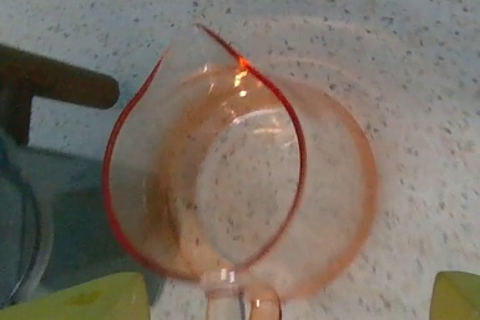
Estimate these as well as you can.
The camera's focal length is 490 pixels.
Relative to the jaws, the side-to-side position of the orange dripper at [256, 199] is 0.015 metres to the left.
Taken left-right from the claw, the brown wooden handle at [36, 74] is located 0.110 metres to the left.
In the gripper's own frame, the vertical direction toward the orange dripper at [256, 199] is down.
